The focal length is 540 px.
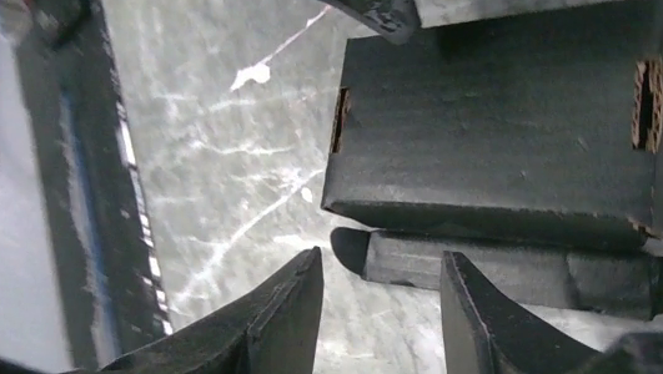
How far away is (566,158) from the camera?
17.2cm

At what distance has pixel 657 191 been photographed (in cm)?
15.7

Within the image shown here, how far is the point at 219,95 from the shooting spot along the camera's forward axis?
0.34 meters

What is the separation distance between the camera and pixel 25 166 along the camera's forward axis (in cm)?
49.1

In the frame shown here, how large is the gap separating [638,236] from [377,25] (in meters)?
0.12

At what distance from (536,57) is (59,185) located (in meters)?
0.39

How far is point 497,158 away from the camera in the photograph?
0.616 ft

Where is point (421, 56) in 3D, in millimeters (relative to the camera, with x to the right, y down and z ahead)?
(37, -52, 216)

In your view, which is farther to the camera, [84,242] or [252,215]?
[84,242]

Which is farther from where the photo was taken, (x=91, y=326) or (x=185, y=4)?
(x=91, y=326)

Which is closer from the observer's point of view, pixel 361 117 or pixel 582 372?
pixel 582 372

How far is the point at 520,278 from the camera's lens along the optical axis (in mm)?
207

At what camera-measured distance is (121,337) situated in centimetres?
38.4

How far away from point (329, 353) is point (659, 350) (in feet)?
0.82

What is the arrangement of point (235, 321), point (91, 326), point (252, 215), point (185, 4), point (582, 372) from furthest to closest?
1. point (91, 326)
2. point (185, 4)
3. point (252, 215)
4. point (235, 321)
5. point (582, 372)

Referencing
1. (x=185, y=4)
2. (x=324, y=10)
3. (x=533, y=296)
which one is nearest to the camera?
(x=533, y=296)

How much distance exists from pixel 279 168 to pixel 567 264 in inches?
6.47

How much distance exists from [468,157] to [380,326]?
0.10 m

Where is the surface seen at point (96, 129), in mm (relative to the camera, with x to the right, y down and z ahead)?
(-171, -42, 424)

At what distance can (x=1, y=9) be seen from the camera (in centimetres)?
53.7

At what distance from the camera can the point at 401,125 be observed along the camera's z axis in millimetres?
217

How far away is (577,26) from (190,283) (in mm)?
264

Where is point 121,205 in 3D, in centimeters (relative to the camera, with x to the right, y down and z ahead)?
(-14.4, 1.3, 39.8)
